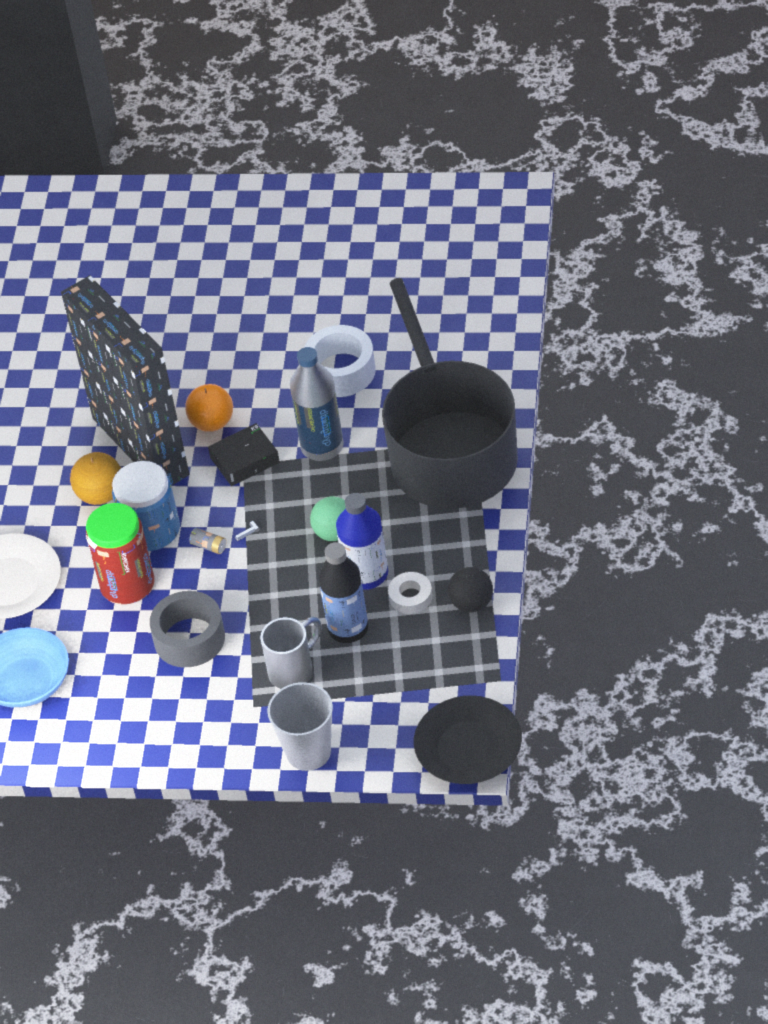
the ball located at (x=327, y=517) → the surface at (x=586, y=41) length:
1.96 m
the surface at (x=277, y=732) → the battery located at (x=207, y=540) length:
0.43 m
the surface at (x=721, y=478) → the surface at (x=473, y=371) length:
0.90 m
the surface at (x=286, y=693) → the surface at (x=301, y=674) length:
0.11 m
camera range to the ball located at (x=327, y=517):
4.57 m
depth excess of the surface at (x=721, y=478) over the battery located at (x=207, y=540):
0.83 m
